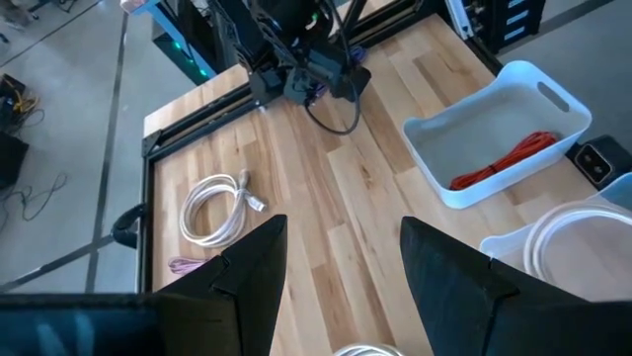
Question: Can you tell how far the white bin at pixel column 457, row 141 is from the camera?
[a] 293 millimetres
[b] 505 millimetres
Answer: b

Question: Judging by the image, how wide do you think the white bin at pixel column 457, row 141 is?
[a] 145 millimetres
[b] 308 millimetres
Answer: a

